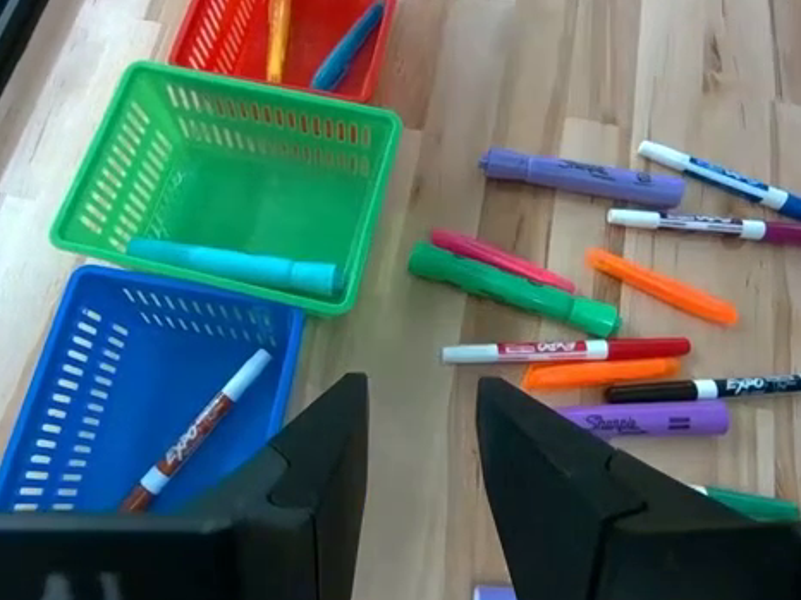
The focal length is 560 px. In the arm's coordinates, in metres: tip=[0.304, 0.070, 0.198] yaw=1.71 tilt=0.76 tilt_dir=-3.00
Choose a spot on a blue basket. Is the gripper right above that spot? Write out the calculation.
Blue basket: pixel (86, 380)
Where the gripper would land: (406, 496)
Gap right in the image ≈ -0.159 m
Gap up in the image ≈ 0.053 m
Image right, in the arm's axes = (cos(yaw), sin(yaw)) = (cos(1.71), sin(1.71)) = (-0.139, 0.990)
Image up, in the arm's axes = (-sin(yaw), cos(yaw)) = (-0.990, -0.139)
Move = gap right × image right + gap up × image up = -0.159 × (-0.139, 0.990) + 0.053 × (-0.990, -0.139) = (-0.030, -0.165) m
Target = tip + move = (0.304, 0.070) + (-0.030, -0.165) = (0.274, -0.095) m
Distance to move = √((-0.030)² + (-0.165)²) = 0.168 m
Lined up (within 0.02 m)? 0.168 ≥ 0.02, so no
